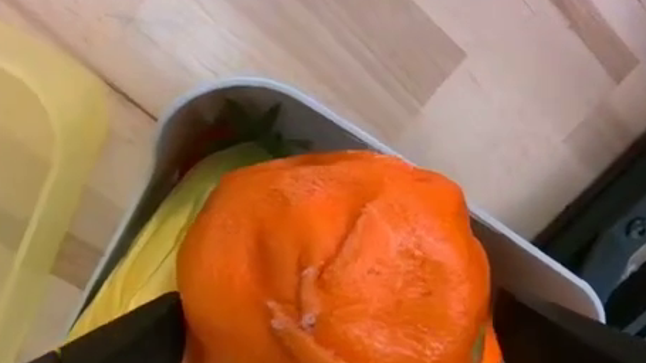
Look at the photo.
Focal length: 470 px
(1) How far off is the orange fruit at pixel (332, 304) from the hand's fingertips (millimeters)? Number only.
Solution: 26
